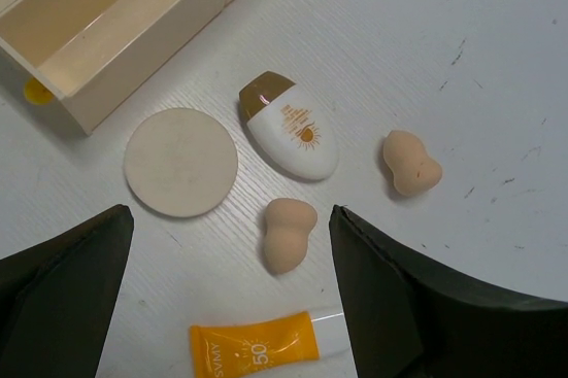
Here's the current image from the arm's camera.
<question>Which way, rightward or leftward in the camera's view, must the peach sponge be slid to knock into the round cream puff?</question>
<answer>leftward</answer>
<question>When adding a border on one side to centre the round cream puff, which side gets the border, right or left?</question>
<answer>left</answer>
